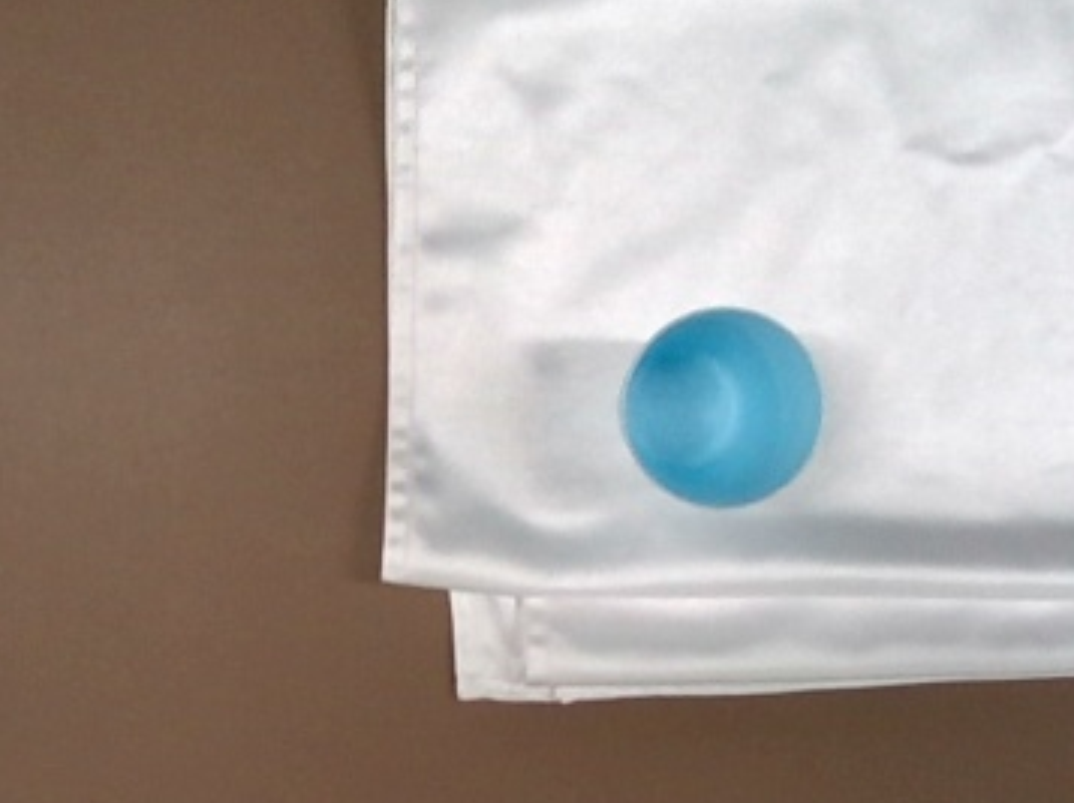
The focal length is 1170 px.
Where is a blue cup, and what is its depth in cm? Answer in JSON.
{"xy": [723, 392], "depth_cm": 43.0}
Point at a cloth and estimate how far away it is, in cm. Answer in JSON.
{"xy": [1018, 121], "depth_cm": 50.4}
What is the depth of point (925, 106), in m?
0.504
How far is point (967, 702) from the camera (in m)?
0.529
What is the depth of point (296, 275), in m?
0.517
